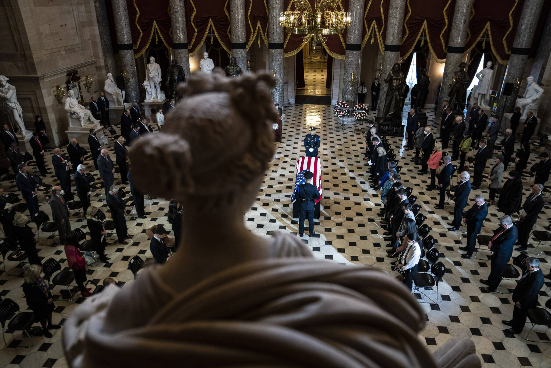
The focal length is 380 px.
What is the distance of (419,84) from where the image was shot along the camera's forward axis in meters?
17.8

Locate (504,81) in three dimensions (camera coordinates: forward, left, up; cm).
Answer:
(1650, -992, 443)

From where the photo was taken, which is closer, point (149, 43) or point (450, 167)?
point (450, 167)

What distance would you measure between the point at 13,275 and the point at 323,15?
33.6ft

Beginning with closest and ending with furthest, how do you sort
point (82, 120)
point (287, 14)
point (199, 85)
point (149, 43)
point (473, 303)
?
1. point (199, 85)
2. point (473, 303)
3. point (287, 14)
4. point (82, 120)
5. point (149, 43)

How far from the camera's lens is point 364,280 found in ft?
3.68

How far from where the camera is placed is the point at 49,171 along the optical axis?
12.3 metres

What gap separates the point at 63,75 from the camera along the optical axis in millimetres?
14922

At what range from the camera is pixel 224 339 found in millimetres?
947

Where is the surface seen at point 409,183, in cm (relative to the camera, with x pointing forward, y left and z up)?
(1157, -409, 2)

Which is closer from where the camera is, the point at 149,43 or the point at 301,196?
the point at 301,196

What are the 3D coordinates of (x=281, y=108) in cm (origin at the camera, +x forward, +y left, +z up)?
(1608, -23, 317)

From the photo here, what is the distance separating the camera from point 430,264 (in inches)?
311

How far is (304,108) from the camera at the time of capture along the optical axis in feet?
64.5

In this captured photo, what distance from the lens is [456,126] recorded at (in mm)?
12805

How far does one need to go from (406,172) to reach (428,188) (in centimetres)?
127

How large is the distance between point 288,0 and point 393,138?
307 inches

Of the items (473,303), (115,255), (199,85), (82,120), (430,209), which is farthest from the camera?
(82,120)

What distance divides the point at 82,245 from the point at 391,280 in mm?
7835

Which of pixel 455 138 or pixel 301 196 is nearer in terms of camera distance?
pixel 301 196

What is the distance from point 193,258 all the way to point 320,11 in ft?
37.6

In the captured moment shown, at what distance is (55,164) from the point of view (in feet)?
32.4

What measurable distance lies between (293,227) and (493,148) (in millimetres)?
8474
